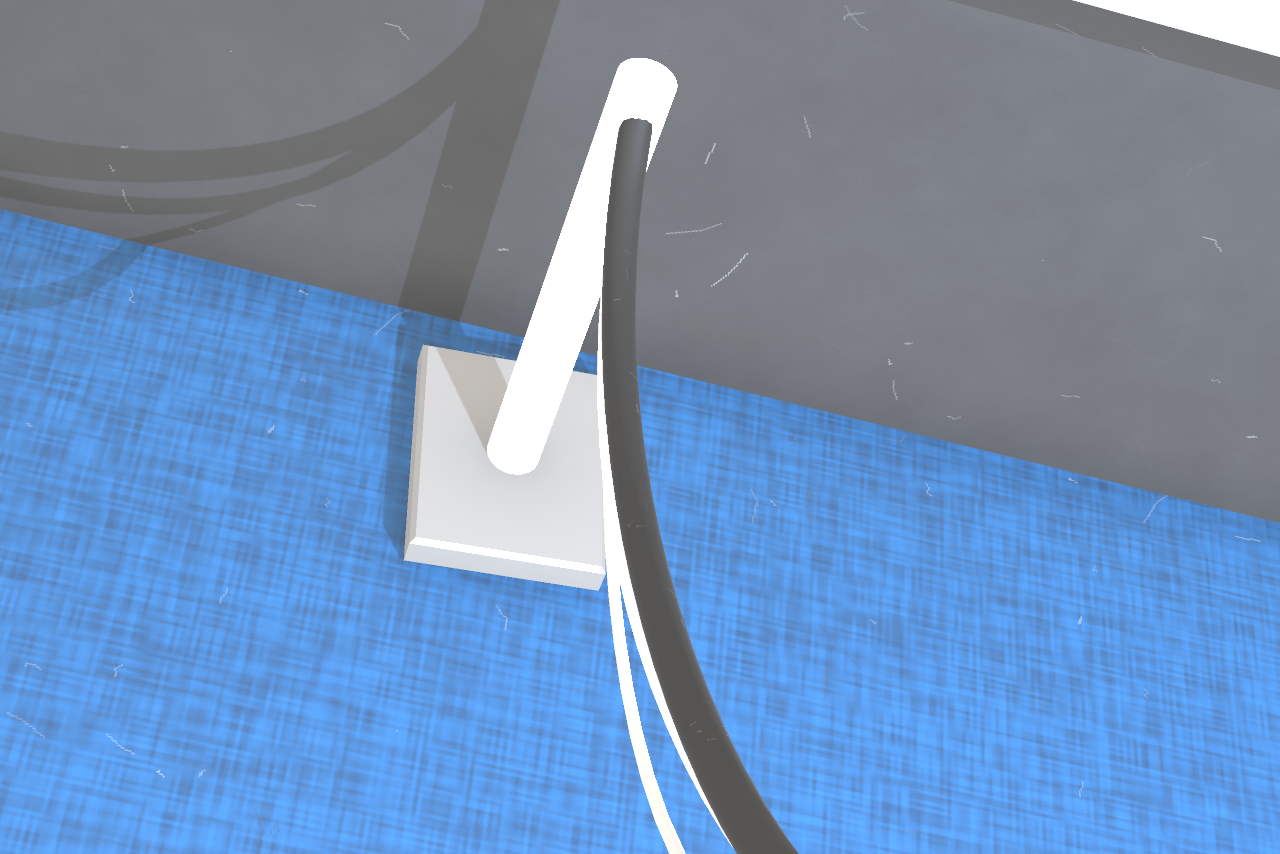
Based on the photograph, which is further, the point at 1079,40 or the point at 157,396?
the point at 157,396

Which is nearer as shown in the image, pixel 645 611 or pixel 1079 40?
pixel 645 611

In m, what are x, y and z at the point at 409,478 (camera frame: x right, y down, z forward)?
(-0.091, 0.020, 0.993)

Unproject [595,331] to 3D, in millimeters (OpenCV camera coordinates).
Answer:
(-19, -40, 1055)

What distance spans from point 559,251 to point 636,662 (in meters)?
0.17

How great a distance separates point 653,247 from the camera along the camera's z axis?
101.5 centimetres

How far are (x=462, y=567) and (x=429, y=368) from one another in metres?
0.09

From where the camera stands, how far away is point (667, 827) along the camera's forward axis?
642 millimetres

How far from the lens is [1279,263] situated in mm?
994

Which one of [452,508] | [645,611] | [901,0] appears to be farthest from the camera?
[452,508]

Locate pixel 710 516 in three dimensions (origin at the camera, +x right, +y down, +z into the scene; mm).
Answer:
(29, 37, 1025)

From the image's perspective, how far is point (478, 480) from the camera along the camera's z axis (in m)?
0.98

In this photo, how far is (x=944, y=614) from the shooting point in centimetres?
102.4

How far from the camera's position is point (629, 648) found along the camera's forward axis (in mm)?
971

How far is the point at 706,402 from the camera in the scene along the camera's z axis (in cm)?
106.5

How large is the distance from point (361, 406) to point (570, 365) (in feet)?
0.36

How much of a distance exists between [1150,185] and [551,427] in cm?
25.5

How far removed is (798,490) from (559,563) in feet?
0.41

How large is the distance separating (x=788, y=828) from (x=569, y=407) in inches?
7.82

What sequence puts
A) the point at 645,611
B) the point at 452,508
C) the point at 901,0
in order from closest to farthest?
the point at 645,611
the point at 901,0
the point at 452,508

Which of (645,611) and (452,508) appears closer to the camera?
(645,611)

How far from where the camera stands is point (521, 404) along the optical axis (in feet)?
3.16

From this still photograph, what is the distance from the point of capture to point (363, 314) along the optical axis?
104.5 cm
